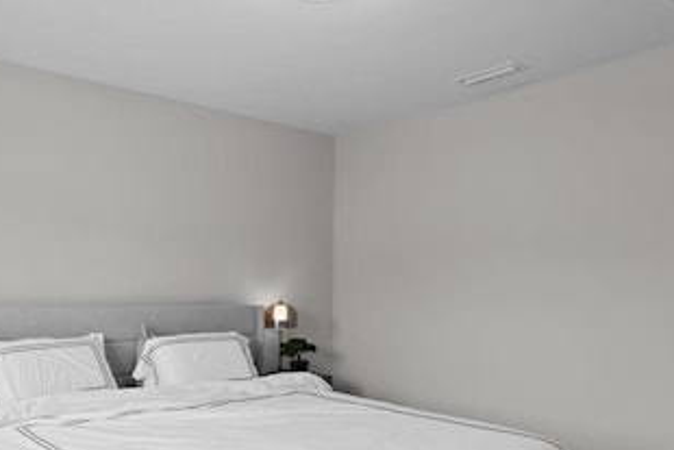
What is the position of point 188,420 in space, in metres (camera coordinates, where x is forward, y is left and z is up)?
(2.38, 0.63, -0.83)

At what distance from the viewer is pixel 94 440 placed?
2005 mm

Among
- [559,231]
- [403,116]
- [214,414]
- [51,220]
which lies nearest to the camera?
[214,414]

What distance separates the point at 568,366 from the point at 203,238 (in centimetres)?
230

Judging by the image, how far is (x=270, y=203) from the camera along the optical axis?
14.4 ft

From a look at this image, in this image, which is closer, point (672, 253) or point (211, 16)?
point (211, 16)

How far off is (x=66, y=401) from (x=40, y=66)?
1.87 meters

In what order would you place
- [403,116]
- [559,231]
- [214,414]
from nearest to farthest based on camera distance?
[214,414] → [559,231] → [403,116]

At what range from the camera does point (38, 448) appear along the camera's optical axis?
185cm

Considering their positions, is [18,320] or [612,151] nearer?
[18,320]

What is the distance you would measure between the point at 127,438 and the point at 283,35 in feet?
6.59

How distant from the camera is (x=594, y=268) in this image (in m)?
3.62

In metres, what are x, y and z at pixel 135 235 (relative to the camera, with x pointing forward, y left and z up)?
(3.54, 1.24, -0.07)

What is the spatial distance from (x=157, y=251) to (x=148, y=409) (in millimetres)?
1377

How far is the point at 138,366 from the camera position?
122 inches

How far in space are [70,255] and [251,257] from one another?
4.43ft

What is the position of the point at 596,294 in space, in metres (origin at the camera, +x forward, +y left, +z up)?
(3.60, -1.35, -0.41)

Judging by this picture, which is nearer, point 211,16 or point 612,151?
point 211,16

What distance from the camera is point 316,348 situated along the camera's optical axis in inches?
172

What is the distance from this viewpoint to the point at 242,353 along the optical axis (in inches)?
137

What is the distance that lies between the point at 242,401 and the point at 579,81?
2539 mm

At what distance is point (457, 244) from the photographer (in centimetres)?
418

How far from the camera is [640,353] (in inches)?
135
